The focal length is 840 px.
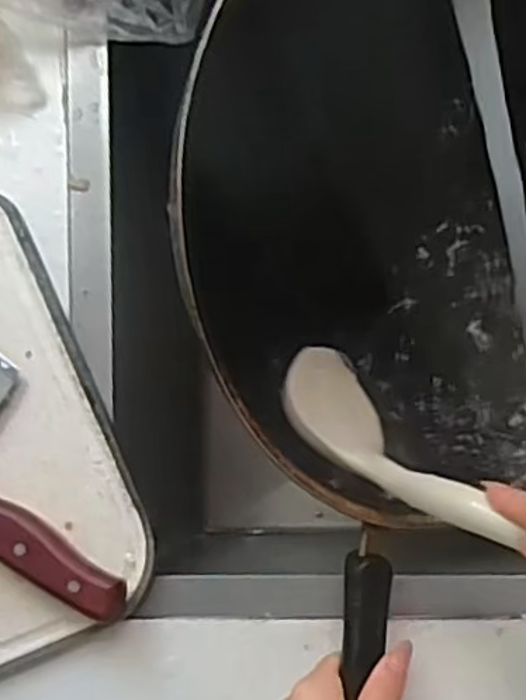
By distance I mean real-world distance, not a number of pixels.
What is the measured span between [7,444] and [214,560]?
0.224 m

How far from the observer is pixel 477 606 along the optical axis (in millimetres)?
443

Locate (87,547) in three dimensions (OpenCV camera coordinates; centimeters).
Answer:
(-10.1, 11.6, 48.8)

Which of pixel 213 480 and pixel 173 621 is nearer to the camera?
pixel 173 621

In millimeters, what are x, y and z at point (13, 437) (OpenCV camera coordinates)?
(-144, 54, 504)

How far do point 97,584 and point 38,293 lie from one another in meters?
0.174

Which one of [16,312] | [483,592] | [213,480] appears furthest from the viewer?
[213,480]

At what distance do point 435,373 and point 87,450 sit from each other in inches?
8.91

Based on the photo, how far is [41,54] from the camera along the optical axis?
53.6cm

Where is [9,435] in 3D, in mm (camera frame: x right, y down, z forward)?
(-146, 52, 504)

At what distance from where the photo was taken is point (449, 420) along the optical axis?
545 millimetres

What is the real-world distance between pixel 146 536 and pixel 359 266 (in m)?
0.217

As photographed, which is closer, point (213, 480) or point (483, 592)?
point (483, 592)

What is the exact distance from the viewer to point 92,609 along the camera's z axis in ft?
1.482

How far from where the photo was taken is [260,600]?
0.479 meters

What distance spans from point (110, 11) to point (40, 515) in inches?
11.31

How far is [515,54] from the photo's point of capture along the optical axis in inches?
20.48

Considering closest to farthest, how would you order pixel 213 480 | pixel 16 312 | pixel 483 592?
pixel 483 592 → pixel 16 312 → pixel 213 480

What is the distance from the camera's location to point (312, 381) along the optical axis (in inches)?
18.64

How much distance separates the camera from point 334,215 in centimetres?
55.2

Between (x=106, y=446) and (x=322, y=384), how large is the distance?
13.1 centimetres

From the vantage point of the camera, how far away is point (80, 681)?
48.4 centimetres
